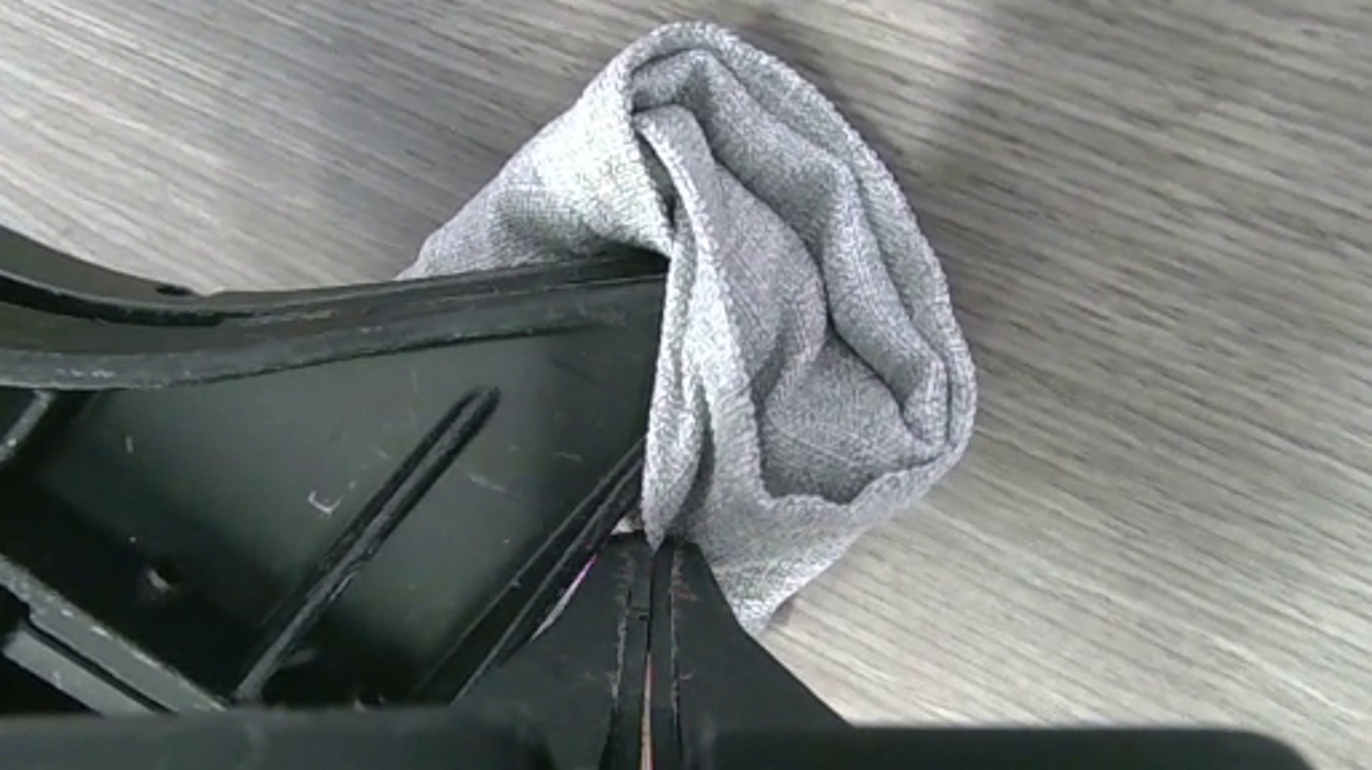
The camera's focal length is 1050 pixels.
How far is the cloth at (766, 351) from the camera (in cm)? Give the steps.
Physical span ≈ 7.0 cm
Endpoints: (557, 121), (905, 503)
Apparent span = √((905 − 557)² + (503 − 121)²) = 517 px
Depth = focal length × physical span / apparent span = 1050 × 7.0 / 517 = 14.2 cm
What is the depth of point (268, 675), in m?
0.13
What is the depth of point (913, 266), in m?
0.15
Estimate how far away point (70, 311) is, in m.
0.14
